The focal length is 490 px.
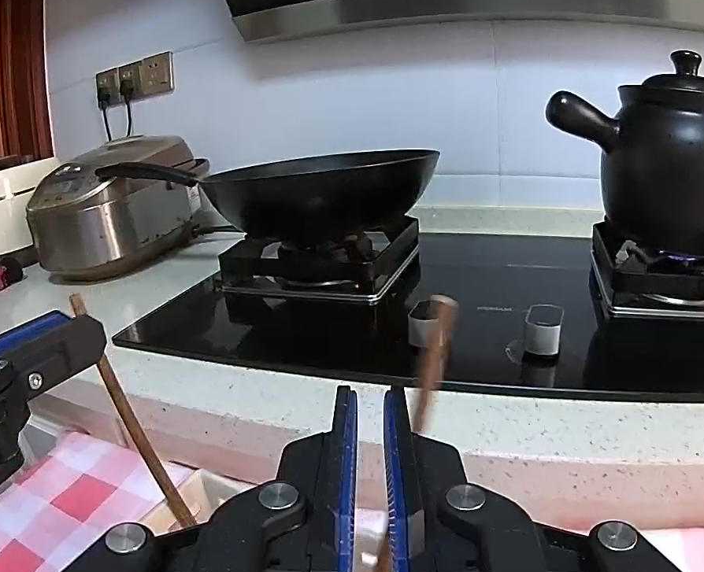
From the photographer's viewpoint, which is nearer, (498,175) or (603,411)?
(603,411)

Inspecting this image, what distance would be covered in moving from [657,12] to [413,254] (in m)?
0.55

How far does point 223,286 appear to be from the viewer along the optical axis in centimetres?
61.6

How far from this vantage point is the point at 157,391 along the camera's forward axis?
0.41m

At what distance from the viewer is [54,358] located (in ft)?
0.46

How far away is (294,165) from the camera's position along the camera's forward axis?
0.74m

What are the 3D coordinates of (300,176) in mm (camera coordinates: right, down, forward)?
(-52, -109, 474)

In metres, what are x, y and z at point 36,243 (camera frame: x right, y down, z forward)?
(-0.570, -0.076, 0.744)

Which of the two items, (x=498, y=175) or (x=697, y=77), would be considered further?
(x=498, y=175)

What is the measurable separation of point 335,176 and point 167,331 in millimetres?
252

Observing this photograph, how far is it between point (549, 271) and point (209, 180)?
0.44 meters

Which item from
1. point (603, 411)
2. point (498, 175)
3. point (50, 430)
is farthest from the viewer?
point (498, 175)

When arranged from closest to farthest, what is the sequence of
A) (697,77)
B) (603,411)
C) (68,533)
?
(603,411), (68,533), (697,77)

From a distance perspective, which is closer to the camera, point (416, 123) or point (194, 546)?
point (194, 546)

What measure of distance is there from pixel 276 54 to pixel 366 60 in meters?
0.18

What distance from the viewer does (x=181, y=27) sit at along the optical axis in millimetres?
906

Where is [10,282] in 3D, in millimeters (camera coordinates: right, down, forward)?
(-663, -5, 775)

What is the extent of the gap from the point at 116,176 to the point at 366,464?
0.61 metres

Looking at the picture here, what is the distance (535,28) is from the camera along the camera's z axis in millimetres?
696

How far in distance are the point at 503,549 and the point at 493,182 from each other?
2.679 ft

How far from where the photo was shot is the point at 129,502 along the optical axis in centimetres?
39.7

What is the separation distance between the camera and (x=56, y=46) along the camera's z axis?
1.04 m

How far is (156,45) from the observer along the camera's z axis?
942 mm
